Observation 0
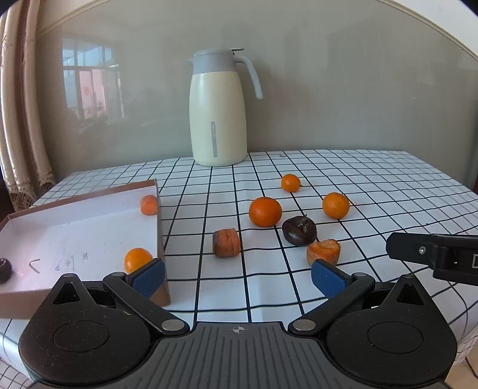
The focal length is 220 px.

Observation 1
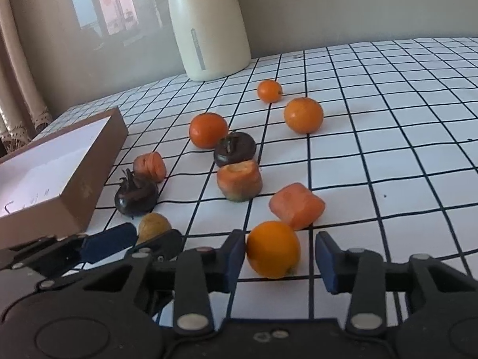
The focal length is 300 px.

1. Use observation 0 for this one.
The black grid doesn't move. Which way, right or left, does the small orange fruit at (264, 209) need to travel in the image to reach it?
right
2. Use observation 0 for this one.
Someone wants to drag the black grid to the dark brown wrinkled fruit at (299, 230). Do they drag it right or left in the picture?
left
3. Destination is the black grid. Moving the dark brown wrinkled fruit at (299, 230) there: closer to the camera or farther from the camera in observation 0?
farther
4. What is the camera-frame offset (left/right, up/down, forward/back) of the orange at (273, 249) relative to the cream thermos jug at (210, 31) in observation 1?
right by 12 centimeters, down by 28 centimeters and back by 31 centimeters
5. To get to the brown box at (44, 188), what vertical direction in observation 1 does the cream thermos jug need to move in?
down
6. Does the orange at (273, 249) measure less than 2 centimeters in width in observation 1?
no
